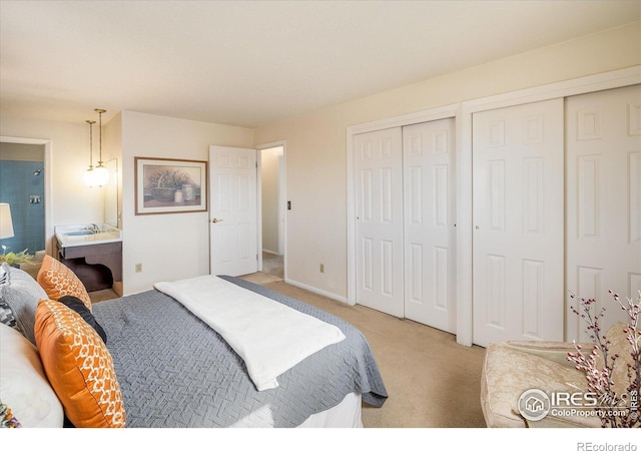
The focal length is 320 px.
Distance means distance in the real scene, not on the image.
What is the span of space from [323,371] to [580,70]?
8.27 feet

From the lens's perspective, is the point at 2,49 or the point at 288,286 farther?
the point at 288,286

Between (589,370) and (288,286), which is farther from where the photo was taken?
(288,286)

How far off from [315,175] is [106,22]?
8.25ft

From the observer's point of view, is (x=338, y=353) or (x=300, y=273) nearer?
(x=338, y=353)

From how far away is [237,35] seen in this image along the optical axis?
6.89ft

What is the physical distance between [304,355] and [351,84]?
253cm

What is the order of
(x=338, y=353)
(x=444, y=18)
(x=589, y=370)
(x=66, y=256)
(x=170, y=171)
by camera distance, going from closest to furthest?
(x=589, y=370) < (x=338, y=353) < (x=444, y=18) < (x=66, y=256) < (x=170, y=171)

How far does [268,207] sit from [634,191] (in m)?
5.95

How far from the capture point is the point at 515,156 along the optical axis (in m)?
2.41

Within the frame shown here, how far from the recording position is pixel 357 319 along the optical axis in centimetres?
325

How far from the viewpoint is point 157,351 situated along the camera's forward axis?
149cm

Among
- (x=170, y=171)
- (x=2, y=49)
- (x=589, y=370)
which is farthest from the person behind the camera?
(x=170, y=171)

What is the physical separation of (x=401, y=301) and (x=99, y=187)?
4.53 meters

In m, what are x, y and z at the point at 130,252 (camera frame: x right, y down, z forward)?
(-2.36, 0.33, 3.94)

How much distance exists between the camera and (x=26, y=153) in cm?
533

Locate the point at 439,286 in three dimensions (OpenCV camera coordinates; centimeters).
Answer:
(111, 57, 296)

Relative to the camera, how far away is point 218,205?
4641mm

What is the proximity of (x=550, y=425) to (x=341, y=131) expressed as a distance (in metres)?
3.16

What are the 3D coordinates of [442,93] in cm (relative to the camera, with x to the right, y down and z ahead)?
(107, -116, 279)

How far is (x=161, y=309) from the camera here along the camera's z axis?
6.57 ft

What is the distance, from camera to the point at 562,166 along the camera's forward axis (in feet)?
7.26

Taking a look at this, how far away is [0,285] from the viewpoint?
138cm
